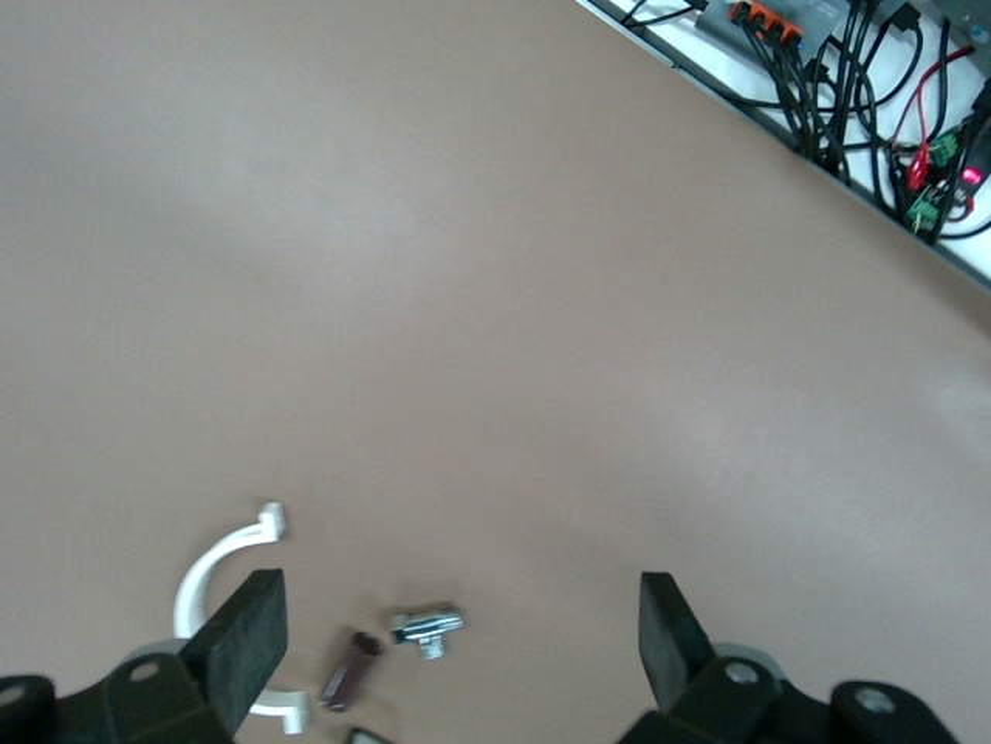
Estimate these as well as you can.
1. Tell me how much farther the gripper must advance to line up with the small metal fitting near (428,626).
Around 33.3 cm.
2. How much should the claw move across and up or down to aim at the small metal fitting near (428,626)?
Left by 5.2 cm, down by 18.0 cm.
